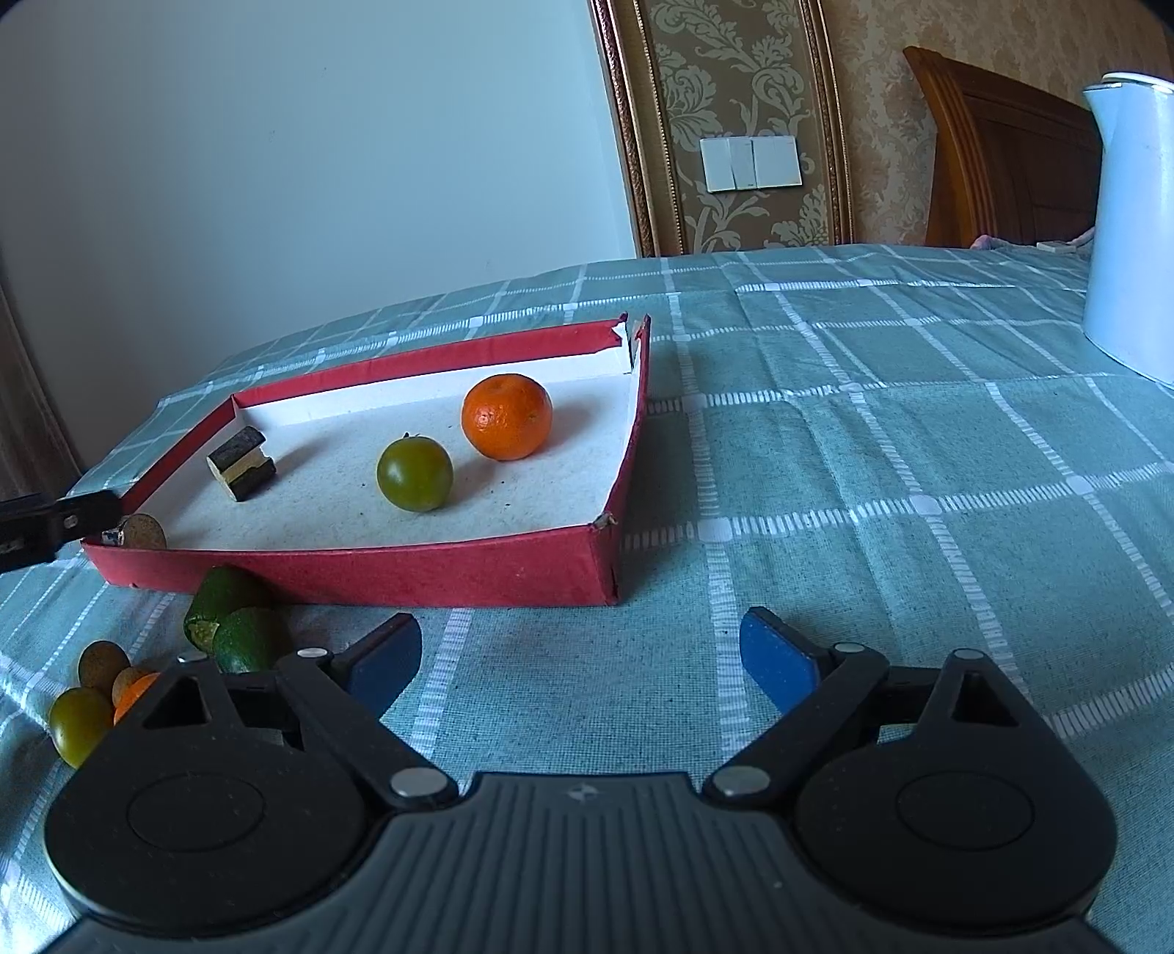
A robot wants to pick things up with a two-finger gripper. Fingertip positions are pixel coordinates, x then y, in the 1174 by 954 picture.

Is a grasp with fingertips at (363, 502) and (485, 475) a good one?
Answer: Yes

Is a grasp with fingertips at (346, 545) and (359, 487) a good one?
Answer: No

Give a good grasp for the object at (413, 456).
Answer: [[374, 484], [481, 502]]

